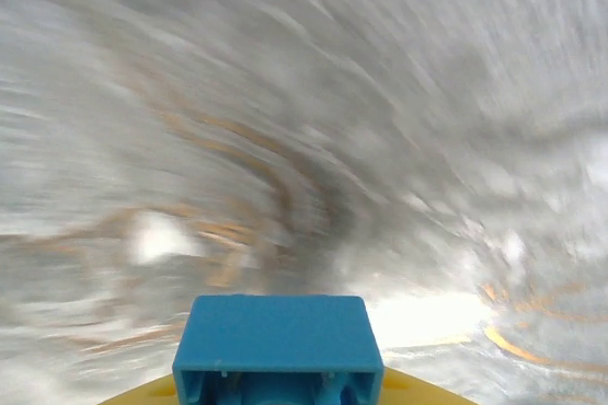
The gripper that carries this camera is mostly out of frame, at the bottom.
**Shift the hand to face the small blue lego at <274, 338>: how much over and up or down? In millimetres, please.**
1 millimetre to the left, then 26 millimetres up.

